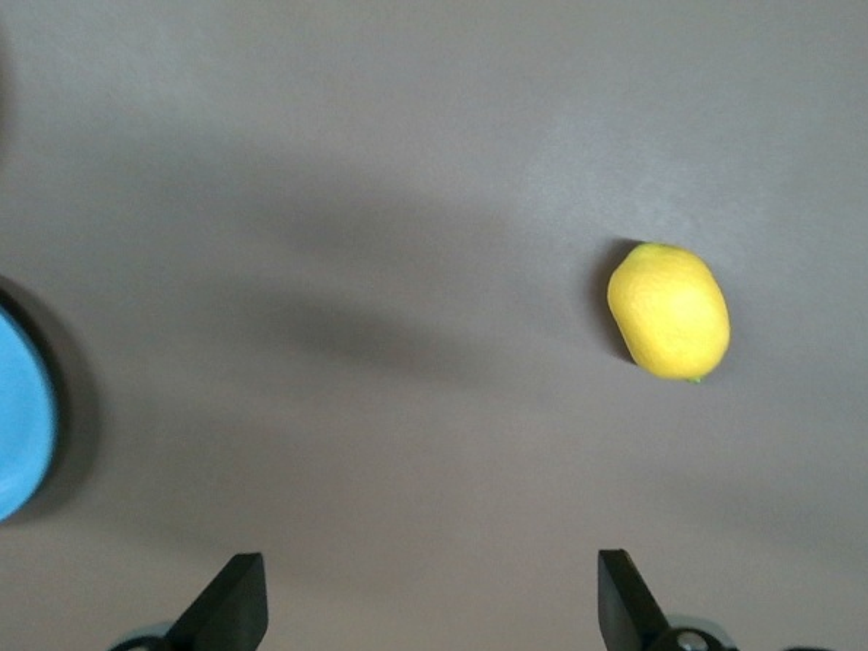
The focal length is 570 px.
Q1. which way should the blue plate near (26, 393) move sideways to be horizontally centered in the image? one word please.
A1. right

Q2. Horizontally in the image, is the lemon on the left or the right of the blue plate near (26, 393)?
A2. right

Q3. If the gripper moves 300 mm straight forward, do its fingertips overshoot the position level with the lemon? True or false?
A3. true

